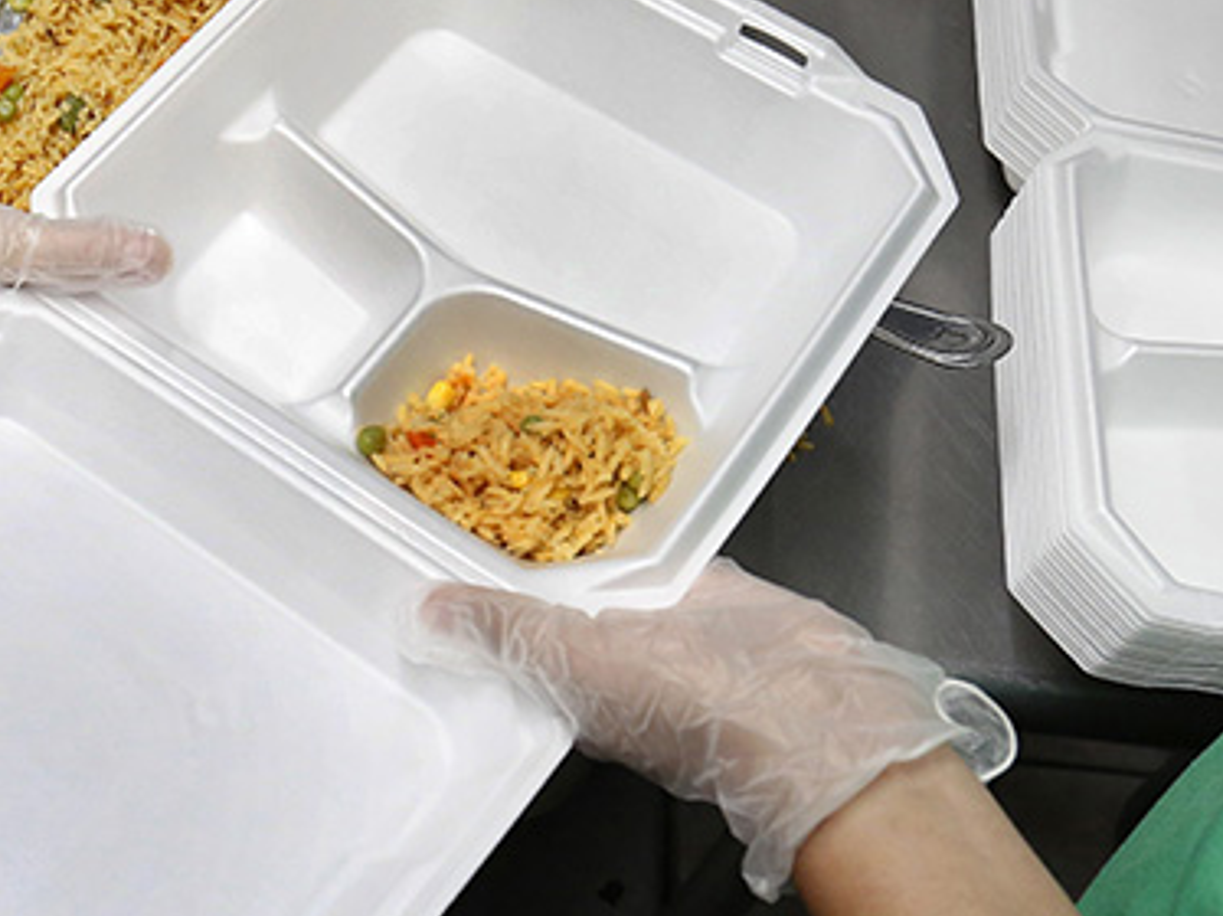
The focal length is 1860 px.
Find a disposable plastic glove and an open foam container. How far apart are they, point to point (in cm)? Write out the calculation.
Disposable plastic glove: pixel (724, 695), depth ≈ 56.6 cm
Open foam container: pixel (178, 531), depth ≈ 60.4 cm
Difference across the image ≈ 17.5 cm
Depth difference = 60.4 − 56.6 = 3.8 cm
Total distance = √(difference across the image² + depth difference²) = √(17.5² + 3.8²) = 17.9 cm
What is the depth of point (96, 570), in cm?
59.4
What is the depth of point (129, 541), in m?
0.601
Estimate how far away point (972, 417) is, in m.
0.728
